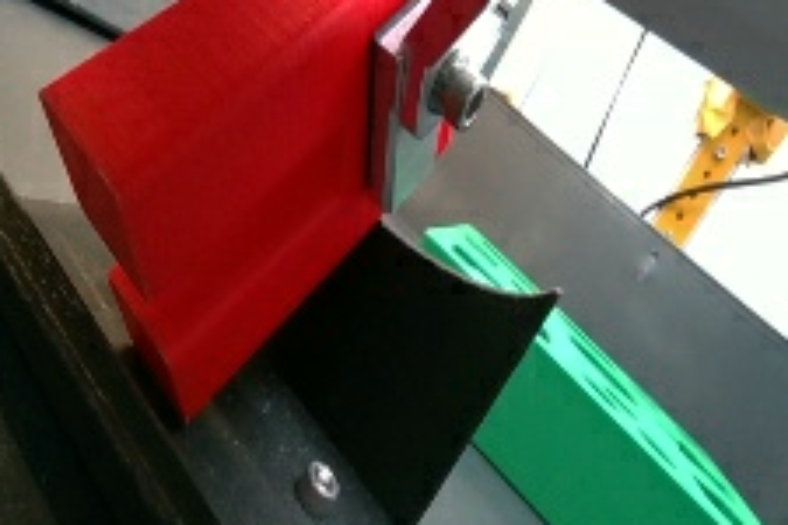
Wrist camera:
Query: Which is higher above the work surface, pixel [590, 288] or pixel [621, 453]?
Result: Pixel [590, 288]
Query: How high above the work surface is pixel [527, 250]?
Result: 62 mm
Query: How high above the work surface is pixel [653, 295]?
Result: 105 mm
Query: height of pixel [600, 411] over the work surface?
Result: 48 mm
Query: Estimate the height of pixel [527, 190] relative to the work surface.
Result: 98 mm
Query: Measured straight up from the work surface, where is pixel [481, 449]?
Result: 0 mm
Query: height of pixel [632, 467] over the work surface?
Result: 41 mm
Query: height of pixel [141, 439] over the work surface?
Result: 35 mm
